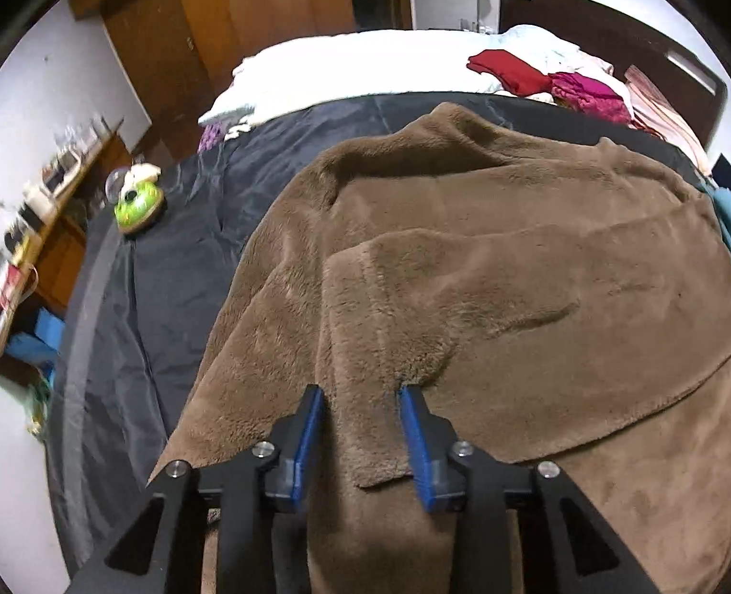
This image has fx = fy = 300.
Okay, the point at (334, 412) versus the brown fleece garment @ (487, 289): which one's closer to the camera?
The point at (334, 412).
distance the brown fleece garment @ (487, 289) and the point at (134, 323)
Use cm. Roughly is fine.
26cm.
Distance of the point at (163, 198) relative to the point at (339, 366) (cm)? Roughly is fine.
29cm.
So how far away from us is the point at (233, 155) in this picture (cm)? Roughly is fine.
29cm.
How far is the point at (595, 450) located from the point at (334, 412) (cm)? Roughly is fine.
14cm.
Distance of the point at (134, 323) from the lens (cm)? Roughly is fine.
19cm.
Tell me the distance from the viewpoint to the point at (595, 450). Use cm. Roughly is fine.
10cm.
Please report the distance between the lens and the point at (339, 366). Use cm. Roughly is fine.
12cm.
